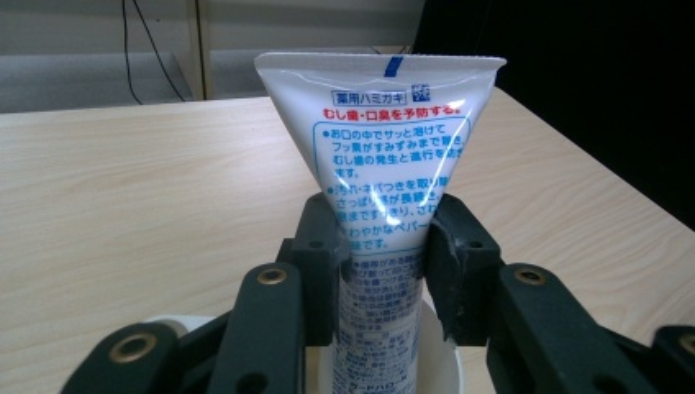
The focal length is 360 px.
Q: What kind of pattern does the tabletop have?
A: Light wood grain
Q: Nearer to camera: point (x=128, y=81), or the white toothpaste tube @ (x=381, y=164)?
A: The white toothpaste tube @ (x=381, y=164)
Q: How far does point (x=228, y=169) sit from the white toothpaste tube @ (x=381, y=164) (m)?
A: 0.264 meters
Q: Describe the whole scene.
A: Two dark gripper fingers are closed around an upright white tube printed with Japanese text. A white, round-edged container sits behind and below it on a light wood-grain tabletop. In the background there are pale panels with thin dark cables on the left and a black area on the right.
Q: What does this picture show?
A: A black gripper is holding a white tube with Japanese text above a light wooden table.
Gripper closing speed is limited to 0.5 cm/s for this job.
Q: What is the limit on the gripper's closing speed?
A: 0.5 cm/s
